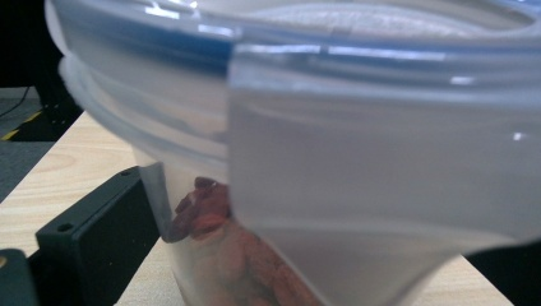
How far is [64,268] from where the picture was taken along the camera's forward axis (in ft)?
0.183

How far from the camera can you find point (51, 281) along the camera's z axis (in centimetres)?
5.5

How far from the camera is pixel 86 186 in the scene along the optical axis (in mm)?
200

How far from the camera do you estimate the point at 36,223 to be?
6.73 inches

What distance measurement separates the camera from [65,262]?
0.182 feet

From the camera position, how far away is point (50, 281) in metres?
0.055
